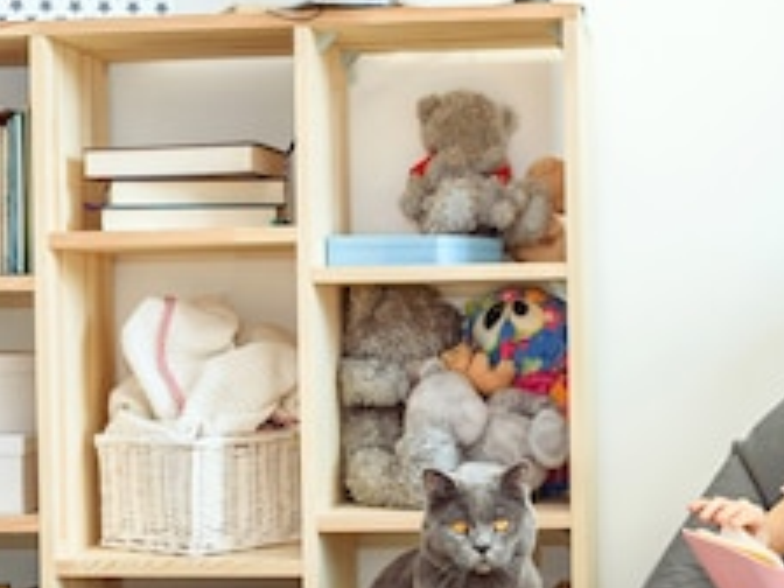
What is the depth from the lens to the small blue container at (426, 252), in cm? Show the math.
Edge pixels: (325, 250), (504, 250)
Actual size across the line of sight ~ 26.7 cm
Apparent size = 504 - 325 = 179 px
Focal length ~ 1950 px
Distance = focal length * actual size / apparent size = 1950 * 26.7 / 179 = 290.9 cm
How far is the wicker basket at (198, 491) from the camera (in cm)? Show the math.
Edge pixels: (98, 492), (300, 488)
Actual size across the line of sight ~ 30.5 cm
Apparent size = sqrt((300 - 98)**2 + (492 - 488)**2) = 202 px
Distance = focal length * actual size / apparent size = 1950 * 30.5 / 202 = 294.4 cm
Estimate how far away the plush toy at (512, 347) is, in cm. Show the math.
Edge pixels: (441, 357), (568, 357)
Actual size across the line of sight ~ 19.5 cm
Apparent size = 568 - 441 = 127 px
Distance = focal length * actual size / apparent size = 1950 * 19.5 / 127 = 299.4 cm
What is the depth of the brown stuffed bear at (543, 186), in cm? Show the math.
Edge pixels: (541, 157), (541, 262)
Actual size across the line of sight ~ 16.5 cm
Apparent size = 262 - 157 = 105 px
Distance = focal length * actual size / apparent size = 1950 * 16.5 / 105 = 306.4 cm
